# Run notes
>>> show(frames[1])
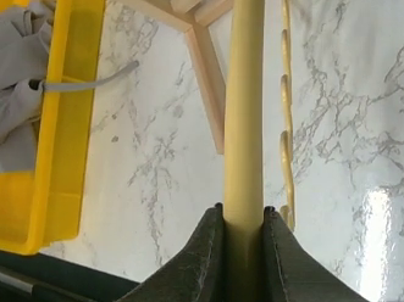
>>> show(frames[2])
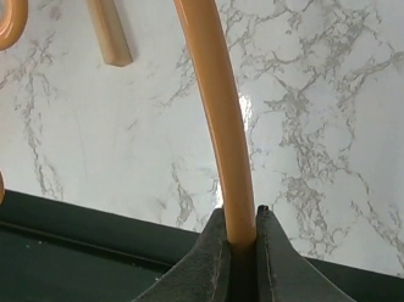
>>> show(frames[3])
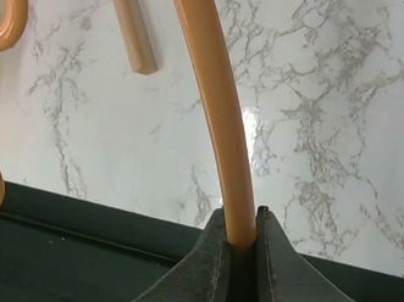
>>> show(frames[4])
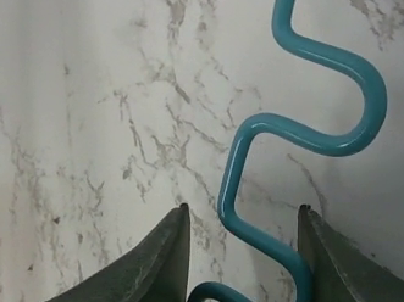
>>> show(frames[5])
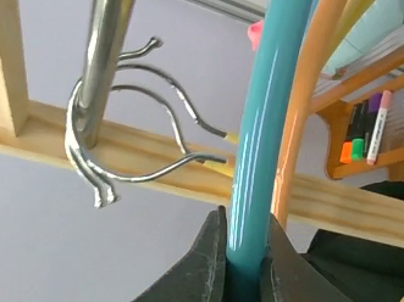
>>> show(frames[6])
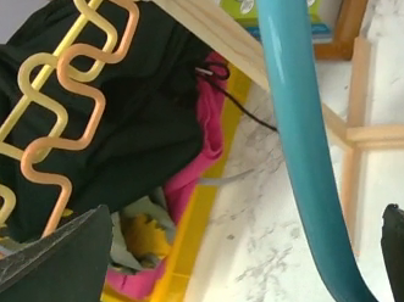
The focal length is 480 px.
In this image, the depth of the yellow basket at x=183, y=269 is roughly 23.9 inches.
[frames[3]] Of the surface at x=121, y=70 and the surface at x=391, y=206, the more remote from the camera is the surface at x=121, y=70.
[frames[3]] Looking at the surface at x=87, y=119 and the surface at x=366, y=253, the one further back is the surface at x=87, y=119.
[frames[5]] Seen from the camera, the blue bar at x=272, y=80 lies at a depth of 3.9 inches.
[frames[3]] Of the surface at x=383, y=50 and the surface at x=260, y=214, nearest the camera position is the surface at x=260, y=214.
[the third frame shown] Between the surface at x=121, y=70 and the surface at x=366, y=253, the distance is 10.8 inches.
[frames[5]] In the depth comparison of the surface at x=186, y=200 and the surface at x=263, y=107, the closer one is the surface at x=263, y=107.
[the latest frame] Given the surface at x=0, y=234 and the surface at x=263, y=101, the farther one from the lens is the surface at x=263, y=101.
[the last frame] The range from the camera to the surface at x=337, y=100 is 23.0 inches.
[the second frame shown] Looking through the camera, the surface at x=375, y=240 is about 13.2 inches away.
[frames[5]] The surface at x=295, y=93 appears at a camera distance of 7.0 inches.
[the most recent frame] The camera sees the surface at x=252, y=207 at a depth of 23.9 inches.
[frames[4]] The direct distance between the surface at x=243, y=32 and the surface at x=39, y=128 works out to 4.9 inches.
